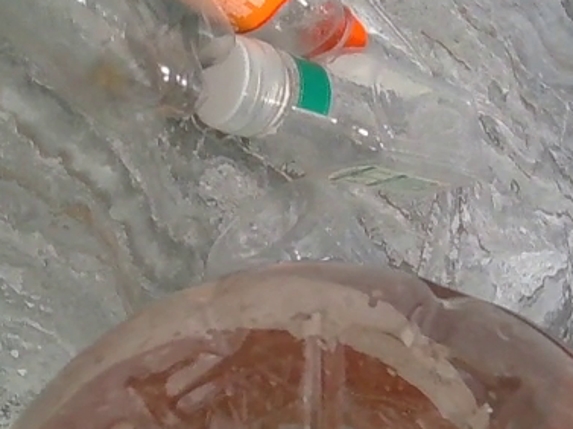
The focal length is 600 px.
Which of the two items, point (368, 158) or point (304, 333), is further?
point (368, 158)

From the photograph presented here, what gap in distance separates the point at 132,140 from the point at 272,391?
0.196 m

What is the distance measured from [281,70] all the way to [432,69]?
0.207m

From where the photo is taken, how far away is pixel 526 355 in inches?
2.84

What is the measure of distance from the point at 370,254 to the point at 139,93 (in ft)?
0.519

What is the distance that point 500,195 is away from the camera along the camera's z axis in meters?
0.462

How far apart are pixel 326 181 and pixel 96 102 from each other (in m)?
0.132

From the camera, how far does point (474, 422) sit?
6.8cm

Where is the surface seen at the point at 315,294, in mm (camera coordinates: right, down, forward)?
(4, 11, 79)

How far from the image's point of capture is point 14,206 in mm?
214

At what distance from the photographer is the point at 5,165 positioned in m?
0.215

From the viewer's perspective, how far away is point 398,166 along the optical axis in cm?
30.7

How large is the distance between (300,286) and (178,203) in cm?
18.7

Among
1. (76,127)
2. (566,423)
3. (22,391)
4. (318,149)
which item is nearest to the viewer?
(566,423)

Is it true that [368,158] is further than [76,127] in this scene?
Yes

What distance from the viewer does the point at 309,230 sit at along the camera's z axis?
311mm

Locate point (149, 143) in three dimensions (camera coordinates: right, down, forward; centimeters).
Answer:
(-5.7, -3.0, 25.6)

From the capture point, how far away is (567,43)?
61.7 cm

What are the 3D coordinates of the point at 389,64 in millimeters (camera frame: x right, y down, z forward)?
(54, -79, 312)

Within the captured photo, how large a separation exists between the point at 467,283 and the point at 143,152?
0.829 ft

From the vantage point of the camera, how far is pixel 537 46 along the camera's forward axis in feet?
1.834

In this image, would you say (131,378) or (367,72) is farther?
(367,72)

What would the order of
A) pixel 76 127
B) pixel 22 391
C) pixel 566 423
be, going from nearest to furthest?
pixel 566 423
pixel 22 391
pixel 76 127
